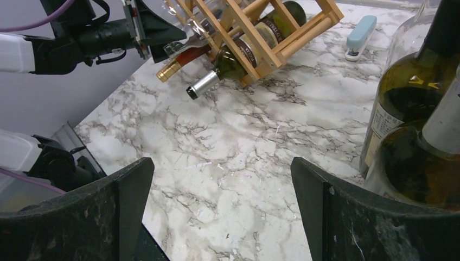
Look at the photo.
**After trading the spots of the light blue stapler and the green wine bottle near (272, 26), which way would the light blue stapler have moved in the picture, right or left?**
left

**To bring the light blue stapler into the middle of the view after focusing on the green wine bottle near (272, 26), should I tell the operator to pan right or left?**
right

